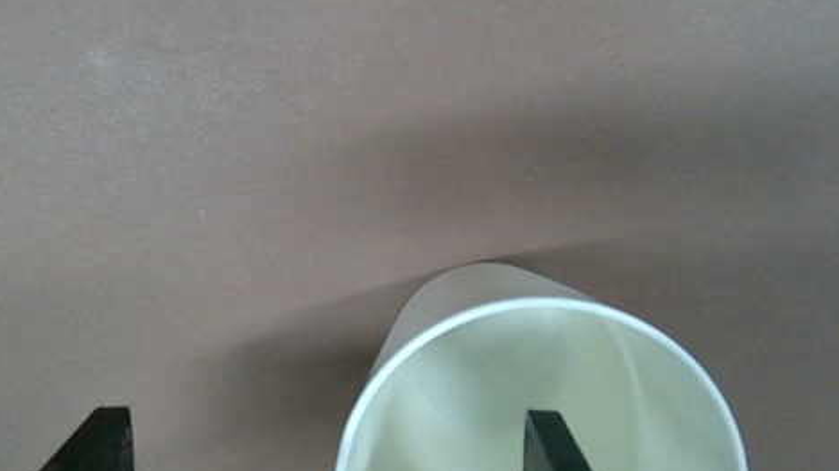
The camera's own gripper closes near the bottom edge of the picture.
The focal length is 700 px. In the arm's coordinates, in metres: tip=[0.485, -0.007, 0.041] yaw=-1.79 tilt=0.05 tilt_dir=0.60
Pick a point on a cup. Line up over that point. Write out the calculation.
Cup: at (495, 342)
Going straight down, the gripper lands at: (343, 381)
Offset right in the picture ≈ 0.045 m
Offset up in the picture ≈ 0.012 m
Picture right, in the arm's axes = (cos(yaw), sin(yaw)) = (cos(-1.79), sin(-1.79)) = (-0.217, -0.976)
Picture up, in the arm's axes = (-sin(yaw), cos(yaw)) = (0.976, -0.217)
Move = offset right * picture right + offset up * picture up = 0.045 * (-0.217, -0.976) + 0.012 * (0.976, -0.217) = (0.002, -0.047) m
New position = tip + move = (0.485, -0.007) + (0.002, -0.047) = (0.487, -0.054) m
Distance to move = sqrt(0.002^2 + (-0.047)^2) = 0.047 m
Lined up to begin with (within 0.02 m)? 0.047 >= 0.02, so no
